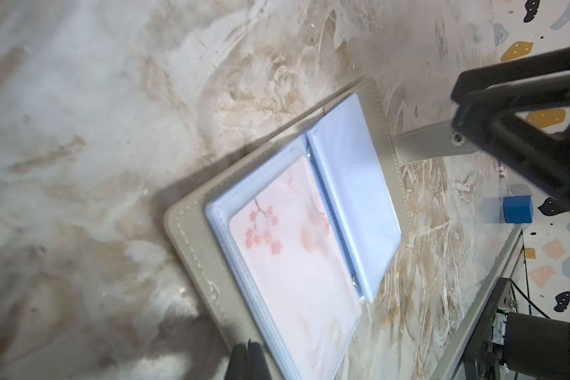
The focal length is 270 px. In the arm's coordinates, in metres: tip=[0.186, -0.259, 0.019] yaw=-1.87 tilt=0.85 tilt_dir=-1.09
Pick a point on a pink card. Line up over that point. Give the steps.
Pink card: at (281, 232)
Going straight down, the gripper lands at: (225, 353)
Error right in the image ≈ 0.017 m
Error up in the image ≈ 0.042 m
Image right, in the arm's axes = (cos(yaw), sin(yaw)) = (cos(-1.87), sin(-1.87)) = (-0.295, -0.956)
Image up, in the arm's axes = (-sin(yaw), cos(yaw)) = (0.956, -0.295)
Move = error right · image right + error up · image up = 0.017 · (-0.295, -0.956) + 0.042 · (0.956, -0.295) = (0.035, -0.029) m
Target = tip + move = (0.186, -0.259) + (0.035, -0.029) = (0.221, -0.288) m
Distance to move = √(0.035² + (-0.029)²) = 0.045 m
Already lined up (within 0.02 m)? 0.045 ≥ 0.02, so no
